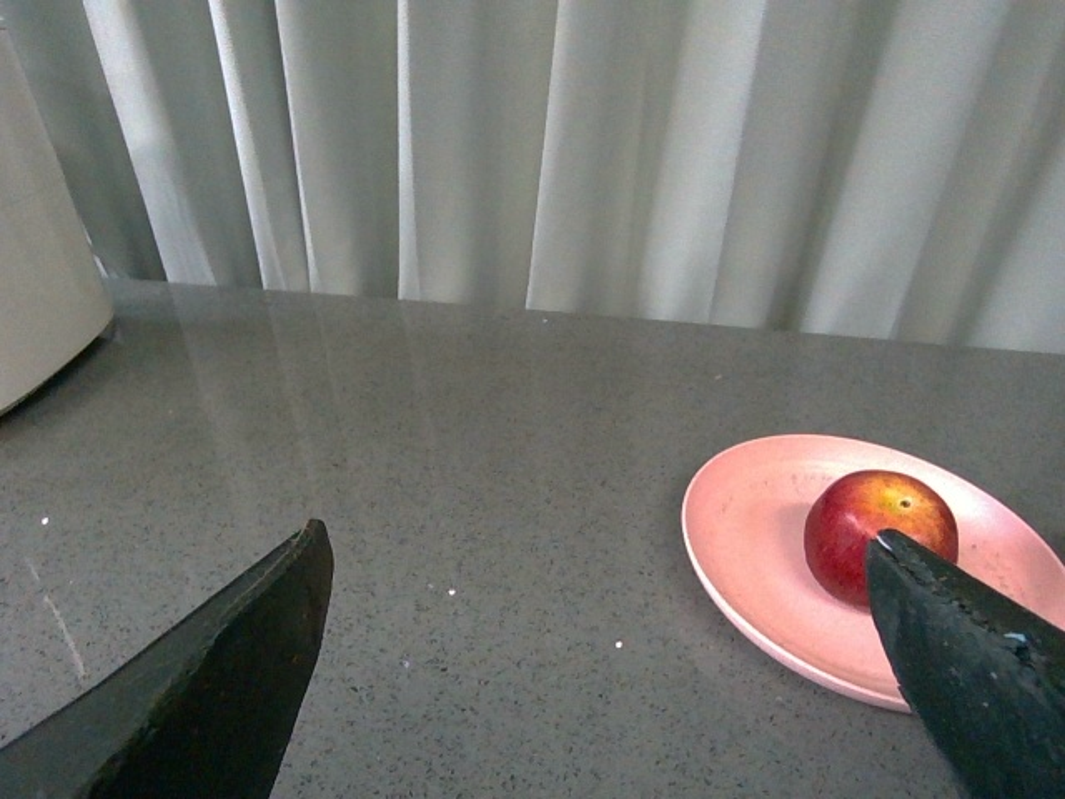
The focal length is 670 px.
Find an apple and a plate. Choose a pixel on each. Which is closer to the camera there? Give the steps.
Apple: at (871, 500), depth ≈ 37.1 cm
Plate: at (749, 500), depth ≈ 47.2 cm
Depths: 37.1 < 47.2
Closer: apple
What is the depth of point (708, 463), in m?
0.468
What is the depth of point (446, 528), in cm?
45.1
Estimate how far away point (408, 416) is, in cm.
57.2
